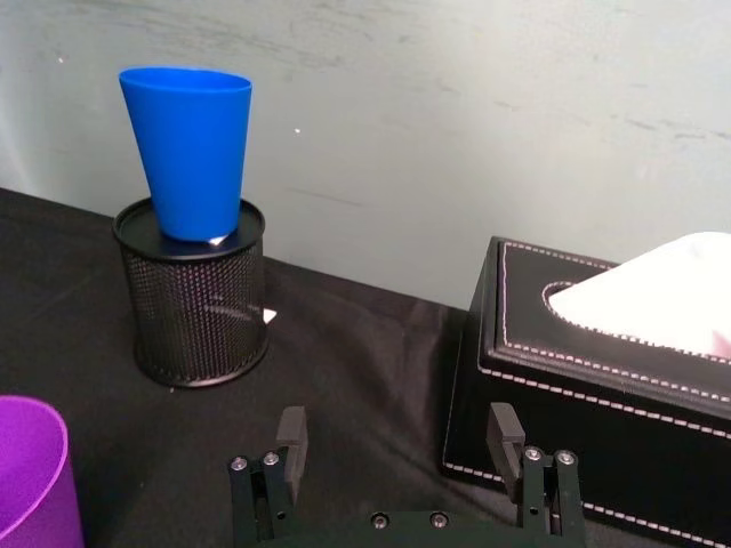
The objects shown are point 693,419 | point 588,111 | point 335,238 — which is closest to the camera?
point 693,419

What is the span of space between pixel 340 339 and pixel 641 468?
198 millimetres

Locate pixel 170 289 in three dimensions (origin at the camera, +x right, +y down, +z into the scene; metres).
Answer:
(-0.104, 0.008, 0.241)

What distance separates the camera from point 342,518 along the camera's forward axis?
223 millimetres

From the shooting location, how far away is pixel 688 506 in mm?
219

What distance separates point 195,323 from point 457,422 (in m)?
0.154

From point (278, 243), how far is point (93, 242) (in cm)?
35.4

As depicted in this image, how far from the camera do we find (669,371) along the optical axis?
20.8cm

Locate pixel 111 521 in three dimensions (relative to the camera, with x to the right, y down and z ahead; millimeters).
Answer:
(-119, 116, 209)

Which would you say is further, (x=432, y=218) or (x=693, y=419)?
(x=432, y=218)

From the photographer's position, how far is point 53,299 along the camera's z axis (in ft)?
1.096

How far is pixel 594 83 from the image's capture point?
0.498m

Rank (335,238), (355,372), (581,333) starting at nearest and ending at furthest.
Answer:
1. (581,333)
2. (355,372)
3. (335,238)

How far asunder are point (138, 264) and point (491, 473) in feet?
0.721

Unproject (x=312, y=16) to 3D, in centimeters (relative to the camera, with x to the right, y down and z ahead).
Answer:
(-6.5, -32.0, 55.3)

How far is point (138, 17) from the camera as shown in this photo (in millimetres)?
622

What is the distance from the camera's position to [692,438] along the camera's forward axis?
197 millimetres

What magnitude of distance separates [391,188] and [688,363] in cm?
46.5

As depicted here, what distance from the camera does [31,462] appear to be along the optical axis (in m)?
0.171

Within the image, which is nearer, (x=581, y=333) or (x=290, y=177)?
(x=581, y=333)

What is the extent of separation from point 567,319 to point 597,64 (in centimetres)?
38.6

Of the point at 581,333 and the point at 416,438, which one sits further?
the point at 416,438

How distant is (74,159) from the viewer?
78.7 centimetres
